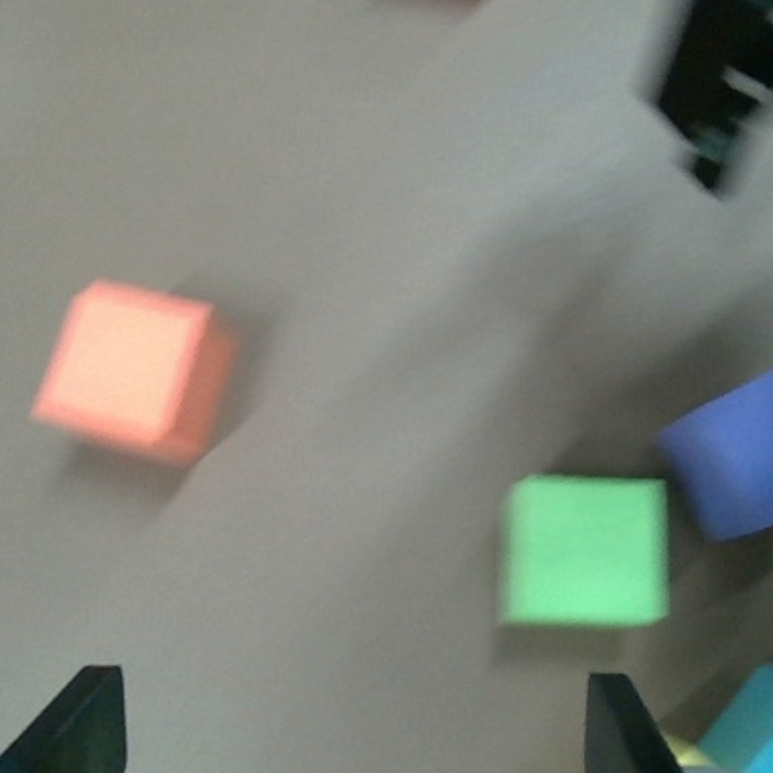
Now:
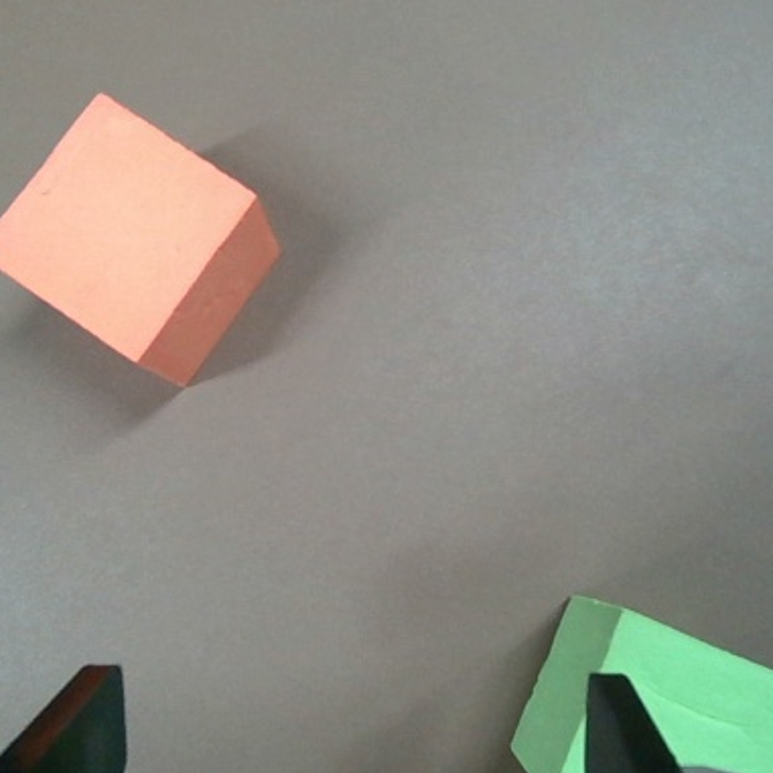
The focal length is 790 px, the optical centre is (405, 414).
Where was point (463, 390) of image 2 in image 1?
[388, 396]
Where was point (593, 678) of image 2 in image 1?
on the gripper
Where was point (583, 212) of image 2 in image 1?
[428, 252]
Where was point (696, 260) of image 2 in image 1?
[515, 257]
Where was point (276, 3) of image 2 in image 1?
[177, 187]
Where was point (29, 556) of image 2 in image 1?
[126, 611]
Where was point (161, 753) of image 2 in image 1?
[262, 716]
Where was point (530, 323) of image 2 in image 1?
[418, 336]
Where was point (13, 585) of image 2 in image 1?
[121, 634]
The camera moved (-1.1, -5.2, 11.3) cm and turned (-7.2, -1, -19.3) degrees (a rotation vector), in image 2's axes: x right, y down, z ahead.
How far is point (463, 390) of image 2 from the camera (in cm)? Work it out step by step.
Match in image 1: (388, 396)
Lens distortion: small
Corrected for the turn = (388, 396) rotated by (7.2, 1, 19.3) degrees = (425, 295)
Shift in y = 295 − 390 = -95 px
Pixels from centre = 295 − 414 = -119 px
Depth = (focal length × move down − pixels from centre × move ahead) / shift = (790 × (-5.2) − (-119) × 11.3) / (-95) = (-4108 − (-1344.7)) / (-95) = -2763.3 / (-95) = 29.1 cm
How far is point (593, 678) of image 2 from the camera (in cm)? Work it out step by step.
Match in image 1: it moves with the camera, so can't triangulate
Depth ≈ 14.5 cm
